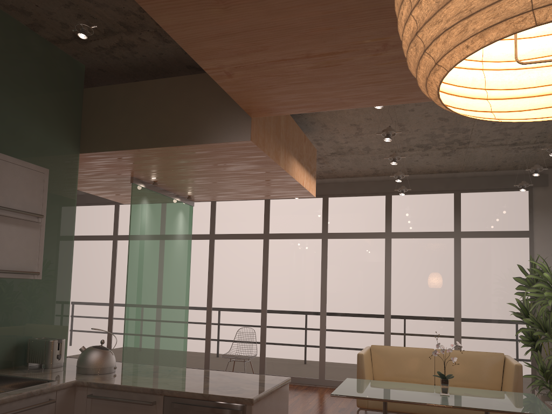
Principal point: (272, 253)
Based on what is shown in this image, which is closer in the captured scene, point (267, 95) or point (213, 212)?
point (267, 95)

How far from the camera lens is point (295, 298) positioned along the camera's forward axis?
25.9 feet

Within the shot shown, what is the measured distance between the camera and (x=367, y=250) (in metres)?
7.60

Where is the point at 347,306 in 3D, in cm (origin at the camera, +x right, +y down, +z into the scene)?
(120, 85, 762)

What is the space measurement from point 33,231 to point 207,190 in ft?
8.13

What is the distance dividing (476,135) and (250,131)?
3.27 metres

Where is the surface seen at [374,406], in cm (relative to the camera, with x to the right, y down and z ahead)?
(120, 179, 557)

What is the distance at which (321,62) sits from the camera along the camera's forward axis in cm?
269

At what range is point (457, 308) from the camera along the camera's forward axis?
23.3ft

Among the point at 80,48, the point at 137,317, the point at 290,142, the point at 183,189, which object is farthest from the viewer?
the point at 183,189

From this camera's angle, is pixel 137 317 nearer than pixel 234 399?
No

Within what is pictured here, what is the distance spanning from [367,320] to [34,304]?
5.16 m

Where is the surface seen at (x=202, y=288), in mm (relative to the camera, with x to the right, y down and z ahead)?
(-1236, 620, 8450)

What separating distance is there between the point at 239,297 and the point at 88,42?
516 cm

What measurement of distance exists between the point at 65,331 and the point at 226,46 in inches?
104

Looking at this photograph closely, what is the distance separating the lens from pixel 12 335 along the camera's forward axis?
3.41m

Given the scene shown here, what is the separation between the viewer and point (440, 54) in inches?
22.0

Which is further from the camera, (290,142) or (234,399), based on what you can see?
(290,142)

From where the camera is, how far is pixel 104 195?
5.90 meters

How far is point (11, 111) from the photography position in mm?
3391

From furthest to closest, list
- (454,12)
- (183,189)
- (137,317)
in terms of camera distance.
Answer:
(183,189)
(137,317)
(454,12)

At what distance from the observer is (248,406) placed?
8.69 ft

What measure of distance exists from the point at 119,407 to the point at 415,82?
268 centimetres
